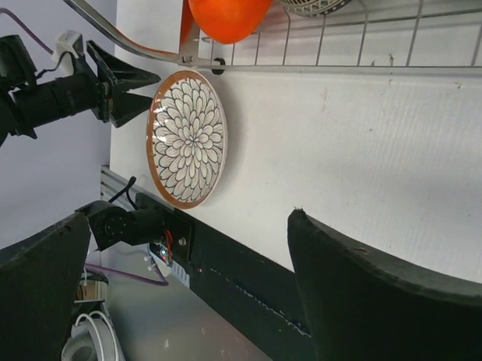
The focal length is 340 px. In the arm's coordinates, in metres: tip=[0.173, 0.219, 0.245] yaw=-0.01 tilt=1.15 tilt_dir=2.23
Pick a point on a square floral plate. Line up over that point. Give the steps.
Square floral plate: pixel (186, 125)
Going straight down, the gripper lands at: (411, 184)
Gap right in the picture ≈ -0.315 m
Gap up in the picture ≈ 0.067 m
Picture right, in the arm's axes = (cos(yaw), sin(yaw)) = (cos(-0.01), sin(-0.01)) = (1.000, -0.010)
Picture up, in the arm's axes = (-sin(yaw), cos(yaw)) = (0.010, 1.000)
Move = gap right * picture right + gap up * picture up = -0.315 * (1.000, -0.010) + 0.067 * (0.010, 1.000) = (-0.314, 0.070) m
Goal = tip + move = (0.173, 0.219) + (-0.314, 0.070) = (-0.141, 0.289) m
Distance to move = sqrt((-0.314)^2 + 0.070^2) = 0.322 m
Lined up before moving (within 0.02 m)? 0.322 >= 0.02, so no
